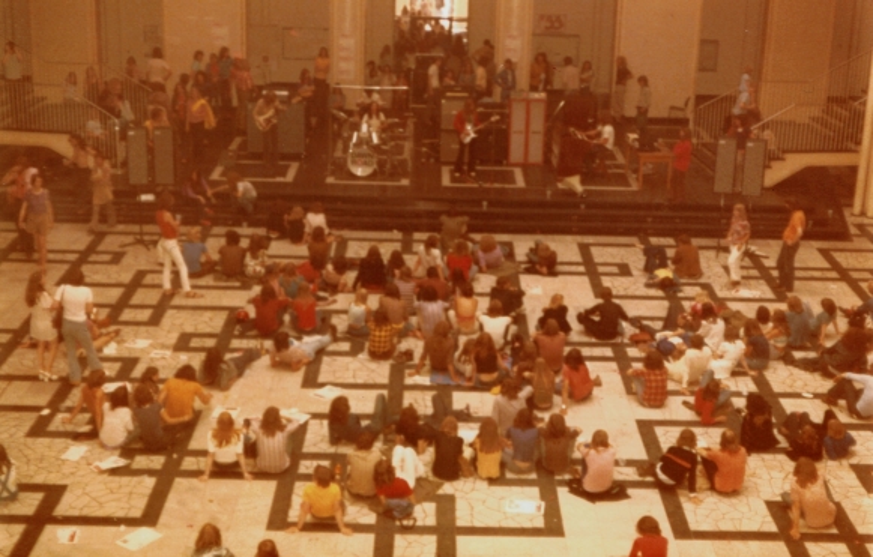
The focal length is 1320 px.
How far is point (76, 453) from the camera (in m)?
15.227
